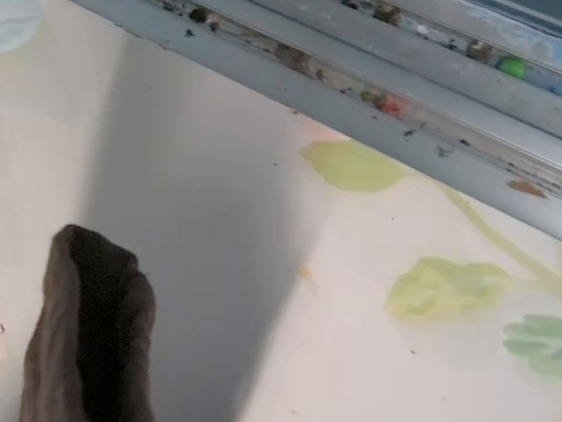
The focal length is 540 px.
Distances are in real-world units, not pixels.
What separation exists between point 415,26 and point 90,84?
155 millimetres

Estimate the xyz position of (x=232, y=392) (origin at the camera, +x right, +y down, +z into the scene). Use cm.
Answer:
(-2.1, 7.0, 22.1)

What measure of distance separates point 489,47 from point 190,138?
0.459ft

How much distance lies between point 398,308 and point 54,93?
0.175 m

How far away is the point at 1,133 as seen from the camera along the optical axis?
0.245 metres

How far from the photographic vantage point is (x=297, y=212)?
21.7 cm

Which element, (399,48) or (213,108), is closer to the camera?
(213,108)

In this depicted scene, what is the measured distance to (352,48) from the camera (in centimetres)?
23.1

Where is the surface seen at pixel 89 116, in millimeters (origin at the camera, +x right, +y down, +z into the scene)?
(-88, -40, 236)

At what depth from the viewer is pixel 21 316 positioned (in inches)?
9.53

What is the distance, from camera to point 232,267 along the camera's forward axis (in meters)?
0.222

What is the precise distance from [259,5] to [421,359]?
155 millimetres

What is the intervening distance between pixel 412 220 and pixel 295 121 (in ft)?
0.191

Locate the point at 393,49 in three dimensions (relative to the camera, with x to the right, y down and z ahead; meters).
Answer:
(0.050, -0.069, 0.251)

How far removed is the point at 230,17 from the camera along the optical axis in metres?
0.244

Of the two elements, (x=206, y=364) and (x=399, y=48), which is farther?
(x=399, y=48)

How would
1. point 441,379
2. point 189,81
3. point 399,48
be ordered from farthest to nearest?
1. point 399,48
2. point 189,81
3. point 441,379

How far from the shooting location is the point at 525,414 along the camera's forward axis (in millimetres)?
200

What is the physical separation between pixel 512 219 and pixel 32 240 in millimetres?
203

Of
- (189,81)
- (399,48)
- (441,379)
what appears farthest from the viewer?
(399,48)

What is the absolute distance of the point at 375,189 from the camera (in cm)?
21.1

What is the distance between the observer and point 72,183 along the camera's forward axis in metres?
0.237
